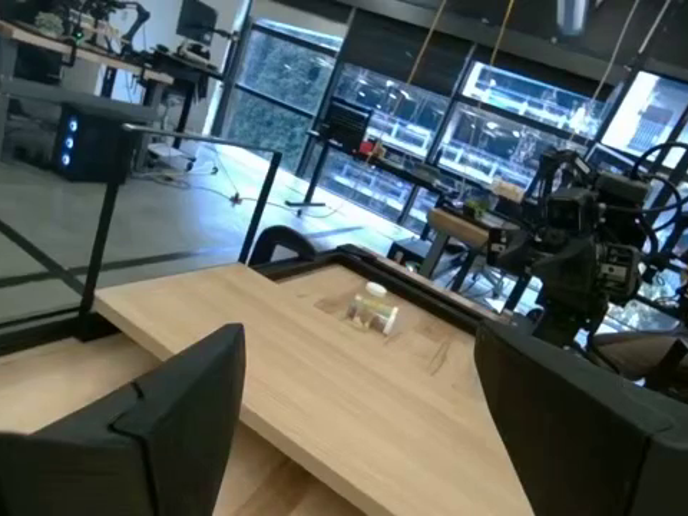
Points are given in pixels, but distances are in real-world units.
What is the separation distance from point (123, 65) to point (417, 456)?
11.496ft

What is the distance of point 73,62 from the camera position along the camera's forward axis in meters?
2.967

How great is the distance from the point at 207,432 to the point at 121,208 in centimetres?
321.8

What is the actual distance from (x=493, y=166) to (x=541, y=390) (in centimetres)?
384.6

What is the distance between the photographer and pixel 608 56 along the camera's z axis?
132.36 inches

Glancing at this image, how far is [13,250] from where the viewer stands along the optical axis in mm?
2004

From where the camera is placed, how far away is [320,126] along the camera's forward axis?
3991 mm

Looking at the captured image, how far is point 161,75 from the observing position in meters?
3.391

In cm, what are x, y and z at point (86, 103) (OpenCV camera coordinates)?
(-172.8, -103.4, 301.1)

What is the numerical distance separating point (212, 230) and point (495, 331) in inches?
128.12

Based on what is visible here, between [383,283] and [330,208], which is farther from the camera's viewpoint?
[330,208]

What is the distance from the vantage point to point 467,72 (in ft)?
12.034

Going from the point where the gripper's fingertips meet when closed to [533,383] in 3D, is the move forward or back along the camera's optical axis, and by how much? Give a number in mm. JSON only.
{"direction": "back", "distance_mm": 26}

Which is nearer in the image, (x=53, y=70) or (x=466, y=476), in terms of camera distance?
(x=466, y=476)

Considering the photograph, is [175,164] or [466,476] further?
[175,164]

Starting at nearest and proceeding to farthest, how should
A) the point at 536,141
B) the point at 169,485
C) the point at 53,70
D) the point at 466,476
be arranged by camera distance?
the point at 169,485 → the point at 466,476 → the point at 53,70 → the point at 536,141

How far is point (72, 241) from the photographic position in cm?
227.7

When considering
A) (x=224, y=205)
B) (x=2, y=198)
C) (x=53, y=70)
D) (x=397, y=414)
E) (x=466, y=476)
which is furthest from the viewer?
(x=224, y=205)

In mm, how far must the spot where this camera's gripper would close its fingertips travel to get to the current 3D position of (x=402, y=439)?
247

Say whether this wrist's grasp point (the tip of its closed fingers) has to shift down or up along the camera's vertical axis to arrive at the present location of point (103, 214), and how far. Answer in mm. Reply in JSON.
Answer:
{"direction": "up", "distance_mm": 53}

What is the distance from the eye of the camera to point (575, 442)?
73 mm

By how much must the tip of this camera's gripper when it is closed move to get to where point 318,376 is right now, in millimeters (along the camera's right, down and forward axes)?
(-24, 72, 252)

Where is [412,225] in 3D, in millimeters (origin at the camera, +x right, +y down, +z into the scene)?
(550, -264, 3849)

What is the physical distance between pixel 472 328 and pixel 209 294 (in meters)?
0.482

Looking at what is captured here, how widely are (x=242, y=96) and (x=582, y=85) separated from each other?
2.839m

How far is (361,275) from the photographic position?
0.845 m

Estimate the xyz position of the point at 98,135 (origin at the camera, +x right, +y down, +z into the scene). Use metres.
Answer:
(-1.665, -0.830, 3.044)
